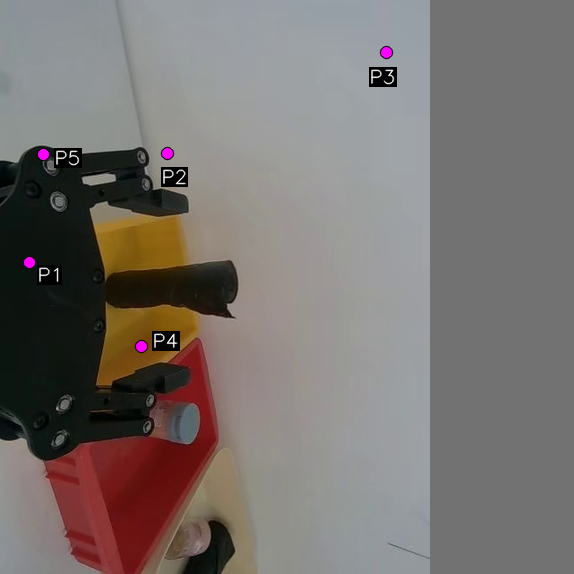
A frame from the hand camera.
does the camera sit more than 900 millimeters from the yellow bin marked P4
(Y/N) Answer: N.
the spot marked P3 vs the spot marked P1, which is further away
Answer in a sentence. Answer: The spot marked P3 is further away.
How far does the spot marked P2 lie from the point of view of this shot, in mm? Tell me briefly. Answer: 533 millimeters.
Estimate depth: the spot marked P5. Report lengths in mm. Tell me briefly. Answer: 98 millimeters or so.
